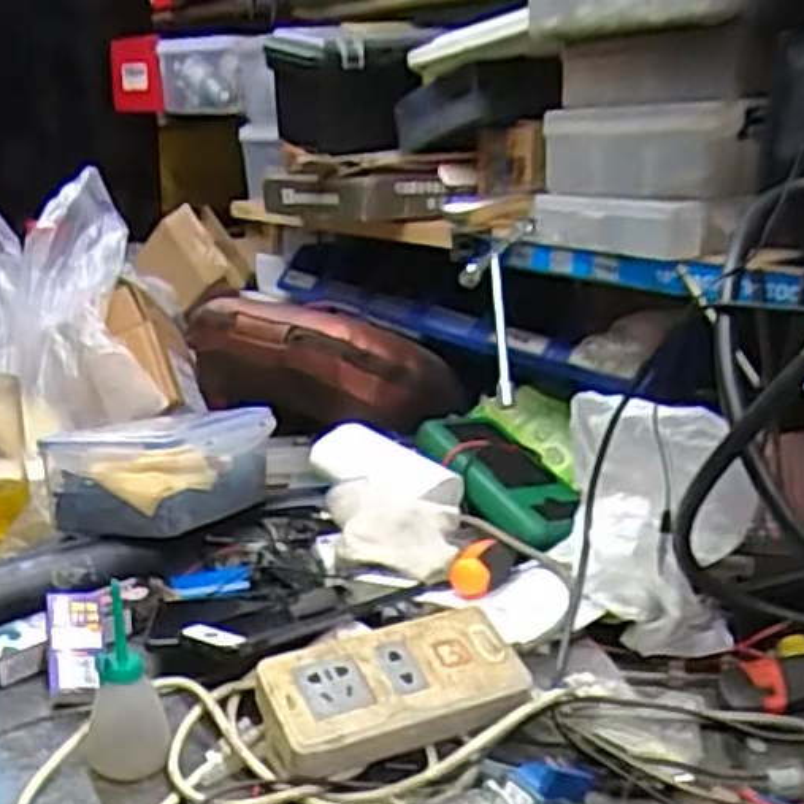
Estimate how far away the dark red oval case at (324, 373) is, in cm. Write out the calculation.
Opposite edges: (193, 355), (462, 389)
Actual size ≈ 26.6 cm
Size in pixels = √((462 − 193)² + (389 − 355)²) = 271 px
Focal length ≈ 1000 px
Distance = focal length × actual size ÷ size in pixels = 1000 × 26.6 ÷ 271 = 98.2 cm
